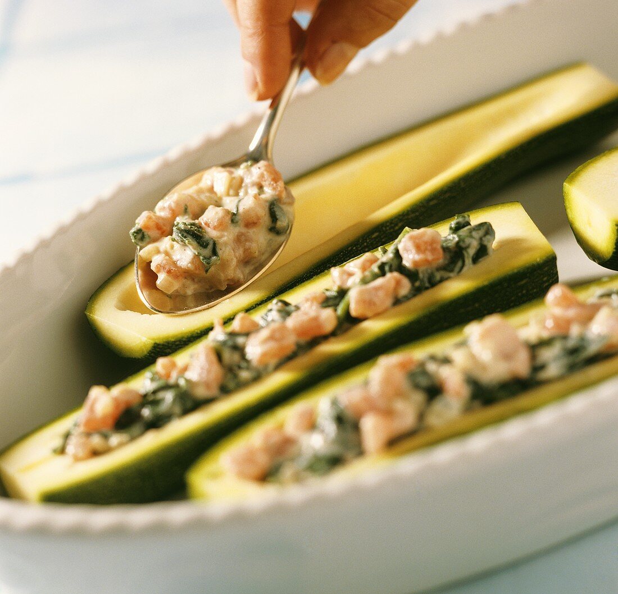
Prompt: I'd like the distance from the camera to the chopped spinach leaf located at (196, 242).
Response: 31.1 centimeters

